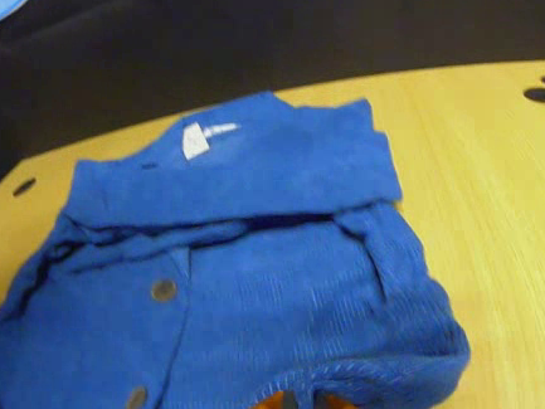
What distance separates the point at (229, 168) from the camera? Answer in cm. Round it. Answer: Approx. 43 cm.
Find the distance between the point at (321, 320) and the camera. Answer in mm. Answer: Approx. 253 mm.
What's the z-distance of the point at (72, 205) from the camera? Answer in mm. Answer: Approx. 399 mm.
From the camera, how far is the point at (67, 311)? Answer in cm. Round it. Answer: Approx. 31 cm.
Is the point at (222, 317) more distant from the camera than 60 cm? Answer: Nope.
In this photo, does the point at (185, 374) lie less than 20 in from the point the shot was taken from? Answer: Yep.
